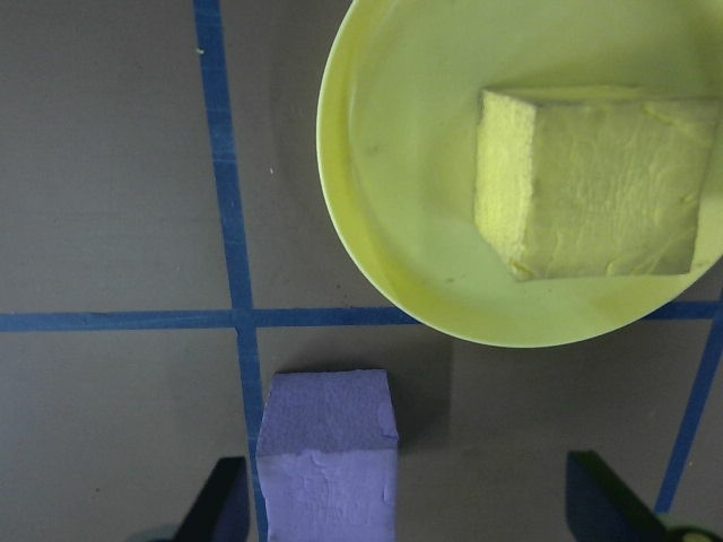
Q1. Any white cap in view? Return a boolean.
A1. False

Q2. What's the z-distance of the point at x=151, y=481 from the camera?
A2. Roughly 29.1 cm.

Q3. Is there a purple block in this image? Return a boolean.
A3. True

